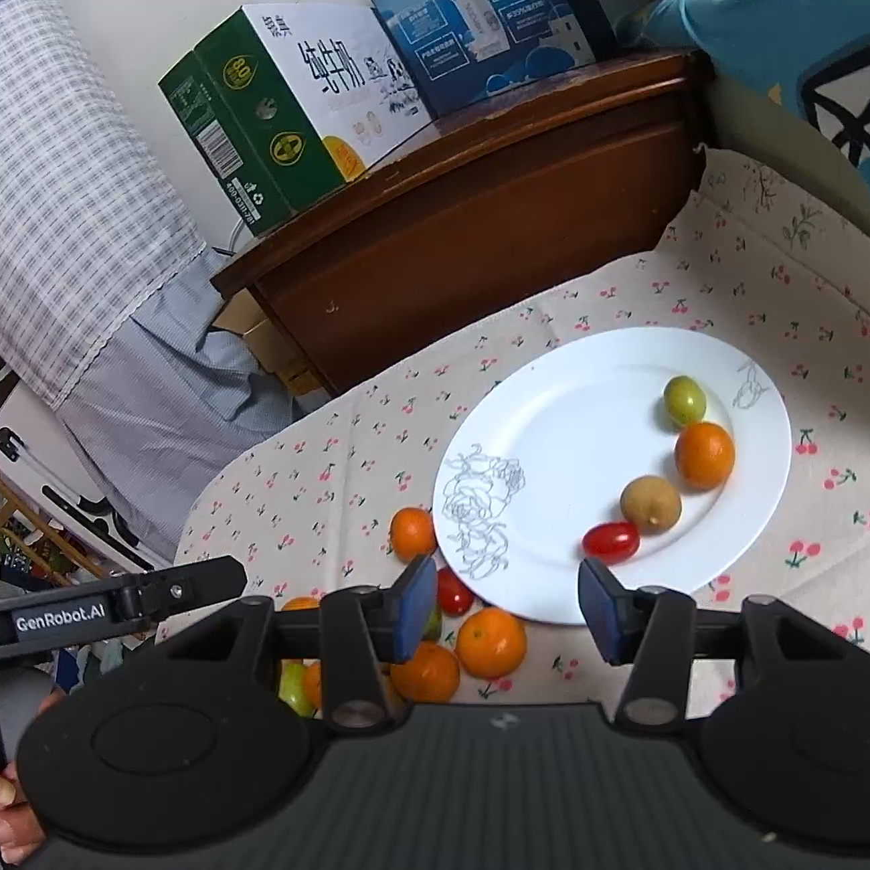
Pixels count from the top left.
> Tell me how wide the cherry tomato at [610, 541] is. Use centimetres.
2.7 cm
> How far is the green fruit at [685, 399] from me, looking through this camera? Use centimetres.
25.0 cm
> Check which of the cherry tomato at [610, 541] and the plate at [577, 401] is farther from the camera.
The plate
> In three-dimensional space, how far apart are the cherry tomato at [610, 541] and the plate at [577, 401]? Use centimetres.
12.0 cm
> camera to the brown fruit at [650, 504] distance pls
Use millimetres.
213 mm
